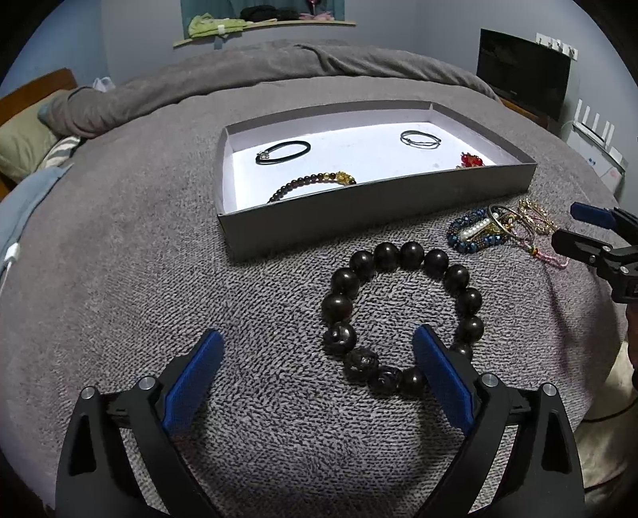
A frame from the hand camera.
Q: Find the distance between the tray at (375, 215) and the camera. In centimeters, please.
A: 14.4 cm
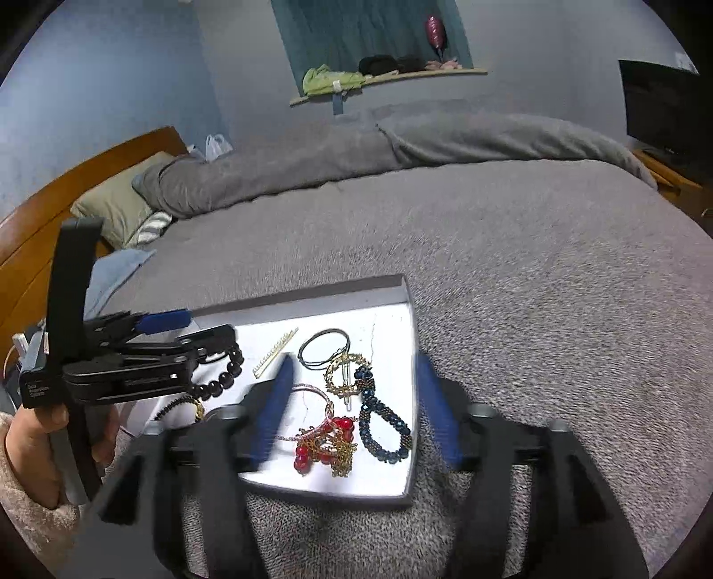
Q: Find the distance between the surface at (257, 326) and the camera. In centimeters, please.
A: 30.8 cm
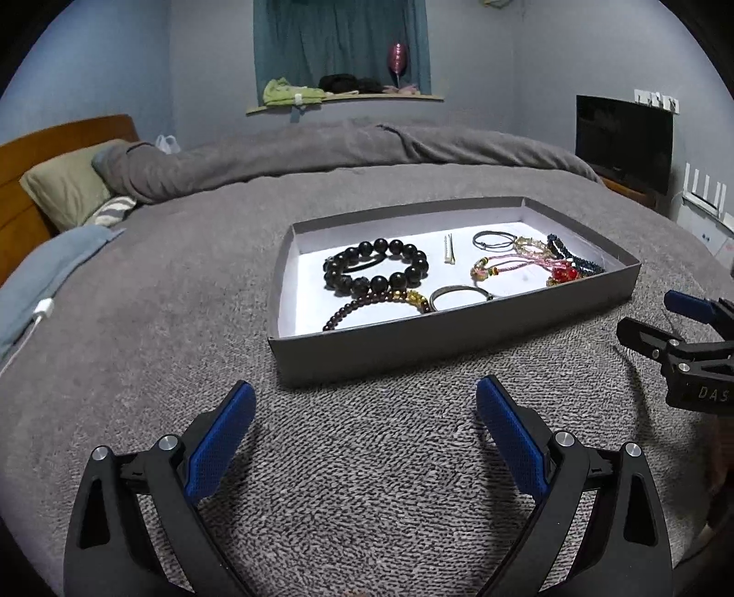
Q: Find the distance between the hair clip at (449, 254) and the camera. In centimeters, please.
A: 26.0 cm
